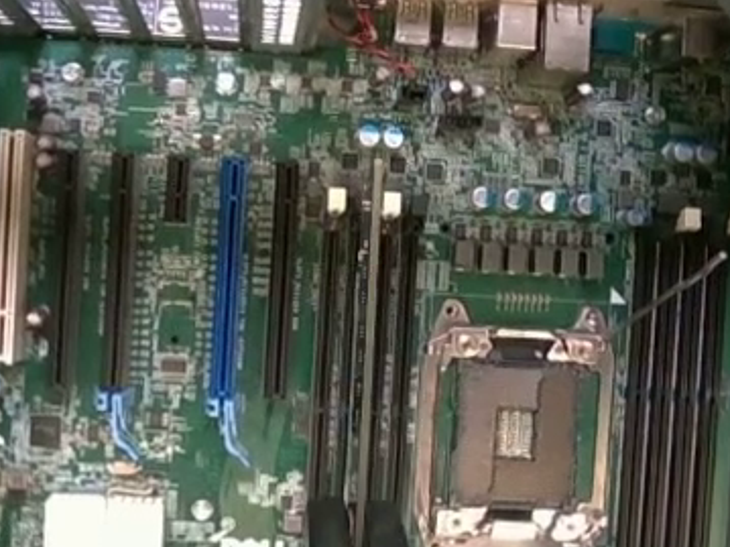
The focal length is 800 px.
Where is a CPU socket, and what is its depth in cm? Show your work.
Pixel: (517, 436)
Edges: (415, 429), (606, 441)
Apparent size = √((606 − 415)² + (441 − 429)²) = 191 px
Real size ≈ 7.7 cm
Depth = focal length × real size ÷ apparent size = 800 × 7.7 ÷ 191 = 32.3 cm
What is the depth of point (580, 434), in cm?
31.6
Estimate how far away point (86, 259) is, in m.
0.306
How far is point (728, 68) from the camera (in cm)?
31.8
